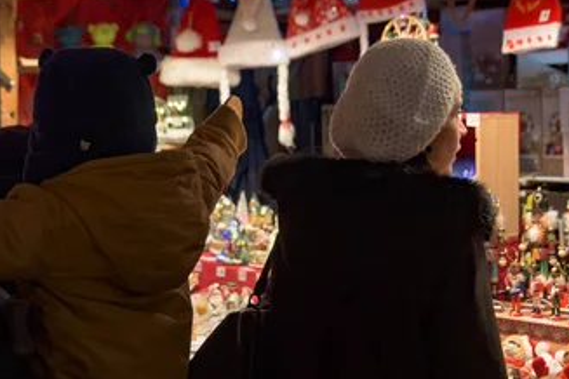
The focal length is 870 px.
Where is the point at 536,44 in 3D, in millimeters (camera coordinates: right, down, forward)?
(1183, -682, 4109)

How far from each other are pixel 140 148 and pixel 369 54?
0.53 metres

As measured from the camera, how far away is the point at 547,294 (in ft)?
10.9

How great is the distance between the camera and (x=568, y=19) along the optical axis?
208 inches

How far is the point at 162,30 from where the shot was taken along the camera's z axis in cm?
592

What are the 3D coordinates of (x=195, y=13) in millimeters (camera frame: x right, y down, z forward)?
(-575, -1142, 5625)

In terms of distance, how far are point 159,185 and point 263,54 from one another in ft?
13.5

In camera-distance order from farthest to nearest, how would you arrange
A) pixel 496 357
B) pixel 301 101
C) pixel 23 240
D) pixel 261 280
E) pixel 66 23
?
pixel 301 101 > pixel 66 23 > pixel 261 280 > pixel 496 357 > pixel 23 240

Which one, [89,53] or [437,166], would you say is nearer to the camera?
[89,53]

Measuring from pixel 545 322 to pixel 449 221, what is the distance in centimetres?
182

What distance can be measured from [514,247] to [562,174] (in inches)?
76.7

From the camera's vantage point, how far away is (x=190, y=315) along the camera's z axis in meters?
1.30

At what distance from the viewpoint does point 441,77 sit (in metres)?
1.55

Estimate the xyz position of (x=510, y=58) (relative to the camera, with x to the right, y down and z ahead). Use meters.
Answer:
(1.52, -0.88, 5.89)

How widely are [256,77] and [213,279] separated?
3.17 metres

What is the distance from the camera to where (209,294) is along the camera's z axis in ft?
13.1

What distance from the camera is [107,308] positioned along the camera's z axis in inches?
46.0

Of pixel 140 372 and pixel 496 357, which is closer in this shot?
pixel 140 372

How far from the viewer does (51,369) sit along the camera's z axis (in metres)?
1.16

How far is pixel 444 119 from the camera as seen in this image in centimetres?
156

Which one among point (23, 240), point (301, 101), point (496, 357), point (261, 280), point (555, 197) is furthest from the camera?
point (301, 101)

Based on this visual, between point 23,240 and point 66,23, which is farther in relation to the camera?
point 66,23

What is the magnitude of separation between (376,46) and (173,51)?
166 inches
